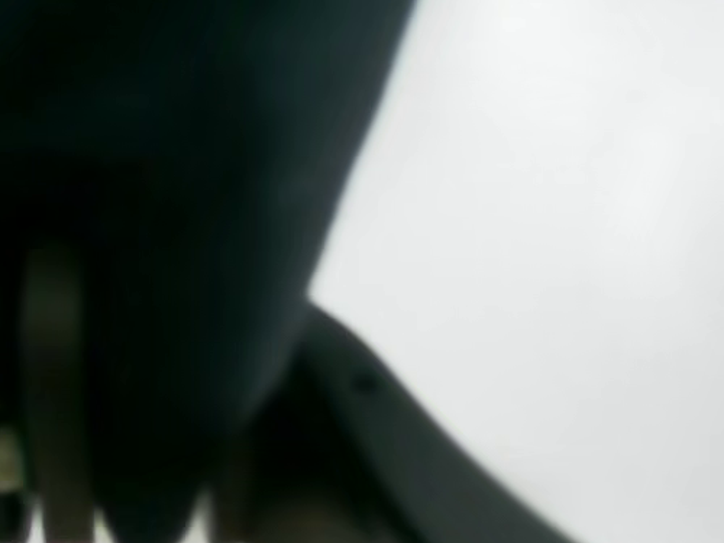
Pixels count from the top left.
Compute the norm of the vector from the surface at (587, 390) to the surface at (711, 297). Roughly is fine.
2 centimetres
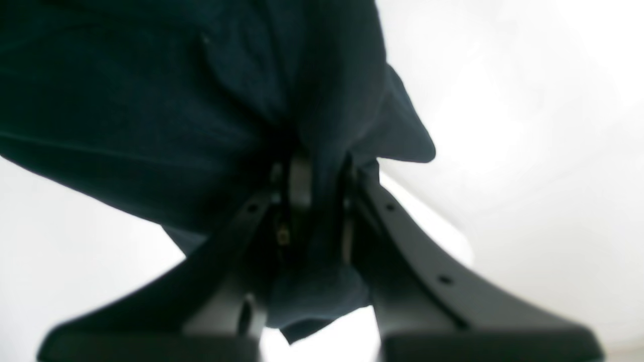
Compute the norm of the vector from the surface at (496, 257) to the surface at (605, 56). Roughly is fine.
53 centimetres
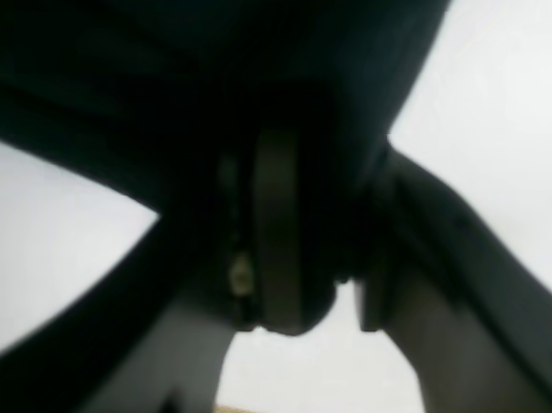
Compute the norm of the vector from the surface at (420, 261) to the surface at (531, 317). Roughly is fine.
2 centimetres
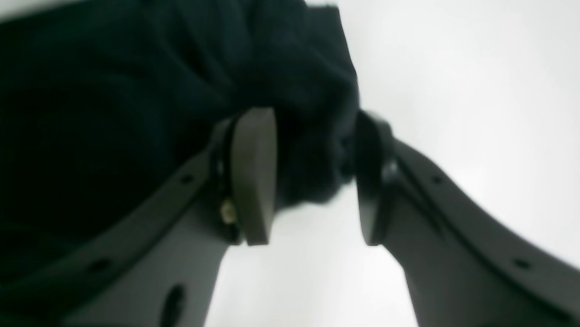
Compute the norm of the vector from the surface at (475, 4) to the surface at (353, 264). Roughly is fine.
26 centimetres
